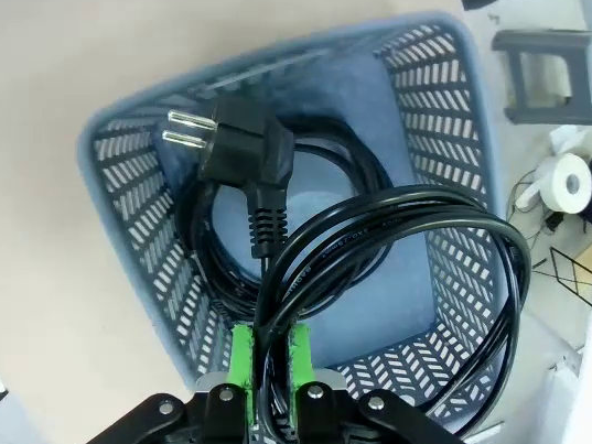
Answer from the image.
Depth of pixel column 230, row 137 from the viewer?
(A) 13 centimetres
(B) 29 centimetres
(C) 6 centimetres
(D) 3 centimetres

(A)

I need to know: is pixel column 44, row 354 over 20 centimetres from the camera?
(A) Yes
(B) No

(A)

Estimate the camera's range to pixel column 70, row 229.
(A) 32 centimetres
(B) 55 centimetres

(A)

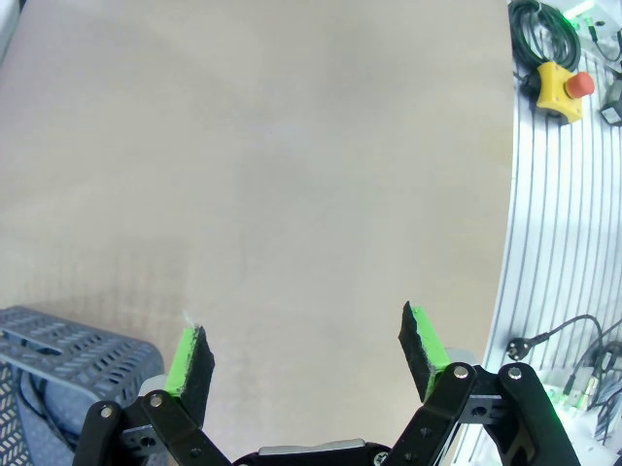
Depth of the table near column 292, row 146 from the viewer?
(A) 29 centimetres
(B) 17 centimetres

(A)

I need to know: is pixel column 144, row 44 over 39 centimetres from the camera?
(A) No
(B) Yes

(A)

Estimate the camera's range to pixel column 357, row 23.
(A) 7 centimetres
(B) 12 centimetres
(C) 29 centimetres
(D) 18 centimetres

(C)

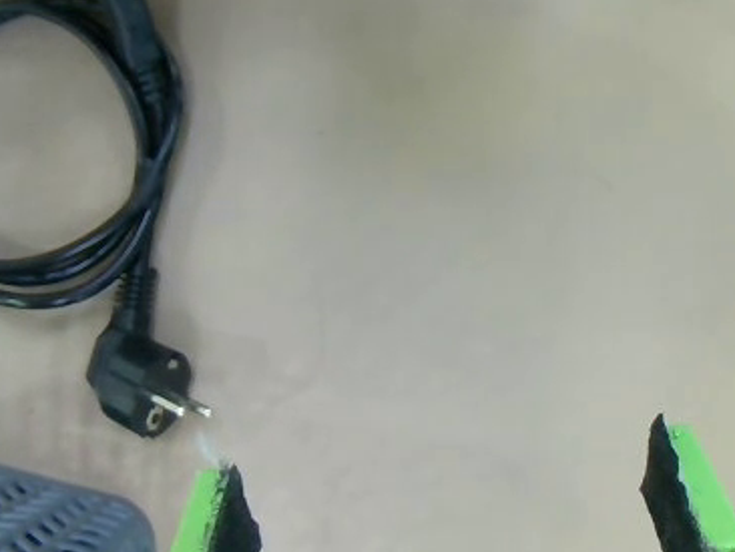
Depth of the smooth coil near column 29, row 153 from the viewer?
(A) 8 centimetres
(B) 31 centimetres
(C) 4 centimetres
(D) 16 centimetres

(B)

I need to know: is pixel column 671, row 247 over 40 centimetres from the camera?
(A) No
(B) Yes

(A)

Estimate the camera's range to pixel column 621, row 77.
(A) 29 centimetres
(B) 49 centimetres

(A)

